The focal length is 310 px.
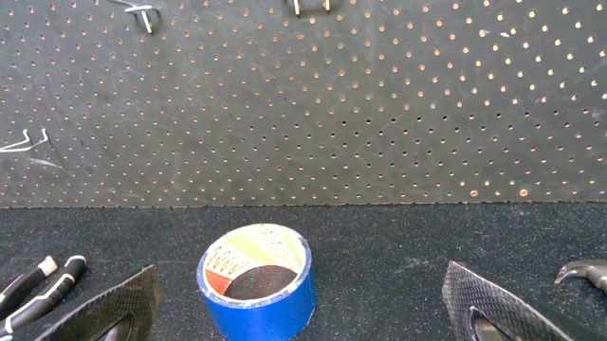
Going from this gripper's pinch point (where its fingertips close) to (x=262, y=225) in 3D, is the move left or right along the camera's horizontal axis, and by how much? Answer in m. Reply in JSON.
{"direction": "left", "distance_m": 0.036}

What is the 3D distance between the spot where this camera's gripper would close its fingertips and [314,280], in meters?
0.169

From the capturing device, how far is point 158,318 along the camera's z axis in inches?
10.55

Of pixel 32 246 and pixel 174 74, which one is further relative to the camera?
pixel 32 246

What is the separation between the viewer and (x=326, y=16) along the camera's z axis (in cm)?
28.7

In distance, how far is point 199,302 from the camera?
27.8 centimetres

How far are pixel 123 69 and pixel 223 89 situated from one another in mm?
114

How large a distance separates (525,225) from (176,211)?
399 millimetres

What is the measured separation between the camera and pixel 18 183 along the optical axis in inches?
17.10

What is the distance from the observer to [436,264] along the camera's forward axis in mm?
283

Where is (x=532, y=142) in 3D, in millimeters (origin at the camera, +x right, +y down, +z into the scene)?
(232, -31, 310)

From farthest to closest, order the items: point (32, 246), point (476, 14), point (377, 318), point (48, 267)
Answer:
1. point (32, 246)
2. point (48, 267)
3. point (476, 14)
4. point (377, 318)

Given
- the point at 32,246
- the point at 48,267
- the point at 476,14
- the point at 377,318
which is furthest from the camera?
the point at 32,246

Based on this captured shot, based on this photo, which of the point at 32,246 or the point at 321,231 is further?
the point at 32,246

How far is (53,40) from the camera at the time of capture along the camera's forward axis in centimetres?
33.5

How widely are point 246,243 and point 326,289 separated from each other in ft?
0.271

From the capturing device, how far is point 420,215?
0.343 meters

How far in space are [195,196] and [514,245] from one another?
358 millimetres

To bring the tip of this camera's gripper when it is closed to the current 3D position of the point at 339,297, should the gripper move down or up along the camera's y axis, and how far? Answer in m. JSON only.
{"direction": "down", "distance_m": 0.076}

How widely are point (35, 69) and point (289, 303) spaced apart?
38.9cm

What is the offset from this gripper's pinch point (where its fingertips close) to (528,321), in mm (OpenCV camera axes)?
(48, 1, -33)

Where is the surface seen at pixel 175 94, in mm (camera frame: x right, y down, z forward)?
(-140, -88, 343)

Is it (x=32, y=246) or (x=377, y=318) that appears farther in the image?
(x=32, y=246)

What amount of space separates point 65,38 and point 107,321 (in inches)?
14.97

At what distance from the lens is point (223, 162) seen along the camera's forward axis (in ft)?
1.224

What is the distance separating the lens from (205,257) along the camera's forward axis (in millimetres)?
254

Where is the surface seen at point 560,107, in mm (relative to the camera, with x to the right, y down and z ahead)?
(245, -63, 292)
